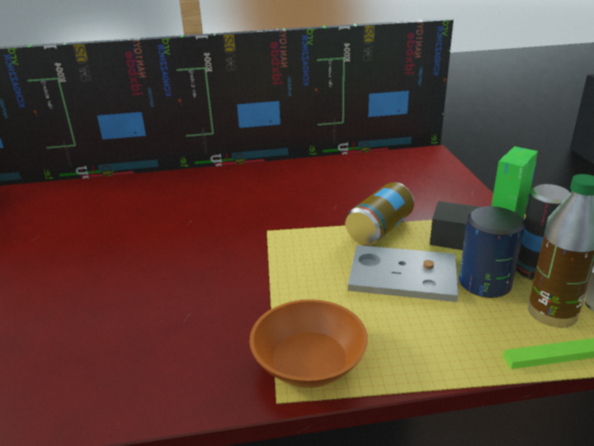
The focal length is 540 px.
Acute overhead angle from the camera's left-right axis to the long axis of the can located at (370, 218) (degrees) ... 52
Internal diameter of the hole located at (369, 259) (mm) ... 34
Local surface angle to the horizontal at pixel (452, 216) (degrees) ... 0
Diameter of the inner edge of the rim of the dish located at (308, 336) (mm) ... 132
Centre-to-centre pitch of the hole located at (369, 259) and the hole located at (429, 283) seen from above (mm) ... 100
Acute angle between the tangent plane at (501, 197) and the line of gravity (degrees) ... 0
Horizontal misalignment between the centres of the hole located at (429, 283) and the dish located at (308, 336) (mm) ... 217
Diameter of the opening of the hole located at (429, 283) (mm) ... 19
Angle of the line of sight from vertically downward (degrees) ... 60
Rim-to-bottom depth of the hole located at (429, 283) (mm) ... 4
